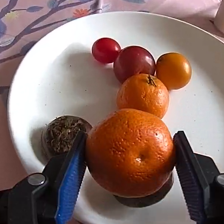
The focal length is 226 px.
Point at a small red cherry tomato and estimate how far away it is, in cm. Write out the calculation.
Location: (106, 50)
Edge pixels: (98, 61), (112, 39)
Size in the image = √((112 - 98)² + (61 - 39)²) = 26 px
Actual size ≈ 2.8 cm
Depth = focal length · actual size / size in the image = 226 · 2.8 / 26 = 24.3 cm
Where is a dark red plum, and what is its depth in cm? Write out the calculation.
Location: (134, 63)
Edge pixels: (113, 68), (153, 57)
Size in the image = √((153 - 113)² + (68 - 57)²) = 41 px
Actual size ≈ 3.9 cm
Depth = focal length · actual size / size in the image = 226 · 3.9 / 41 = 21.5 cm
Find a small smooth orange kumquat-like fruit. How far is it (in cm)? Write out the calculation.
Location: (173, 70)
Edge pixels: (160, 56), (186, 84)
Size in the image = √((186 - 160)² + (84 - 56)²) = 38 px
Actual size ≈ 3.8 cm
Depth = focal length · actual size / size in the image = 226 · 3.8 / 38 = 22.6 cm
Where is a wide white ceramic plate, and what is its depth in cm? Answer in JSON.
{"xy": [45, 75], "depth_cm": 20.8}
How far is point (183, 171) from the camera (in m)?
0.096
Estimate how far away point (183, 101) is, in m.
0.229
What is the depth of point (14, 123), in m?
0.148
